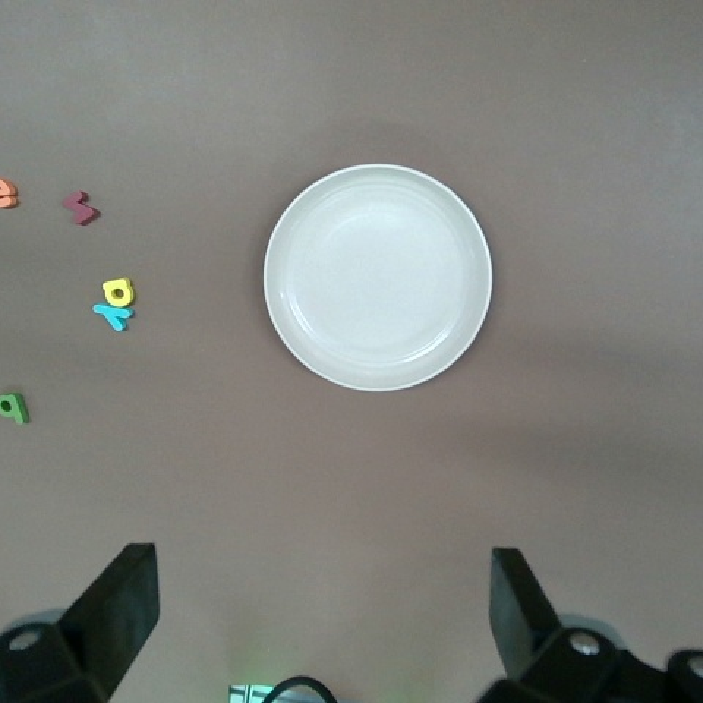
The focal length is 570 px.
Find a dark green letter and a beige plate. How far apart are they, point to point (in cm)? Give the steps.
Dark green letter: pixel (12, 407), depth ≈ 56.5 cm
Beige plate: pixel (375, 276), depth ≈ 51.3 cm
Difference in the image plane ≈ 38.5 cm
Depth difference = 56.5 − 51.3 = 5.2 cm
Straight-line distance = √(difference in the image plane² + depth difference²) = √(38.5² + 5.2²) = 38.8 cm
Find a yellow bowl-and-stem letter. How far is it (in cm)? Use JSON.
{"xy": [119, 292], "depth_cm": 53.4}
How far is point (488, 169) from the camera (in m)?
0.487
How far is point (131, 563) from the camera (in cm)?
13.6
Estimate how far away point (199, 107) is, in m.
0.484
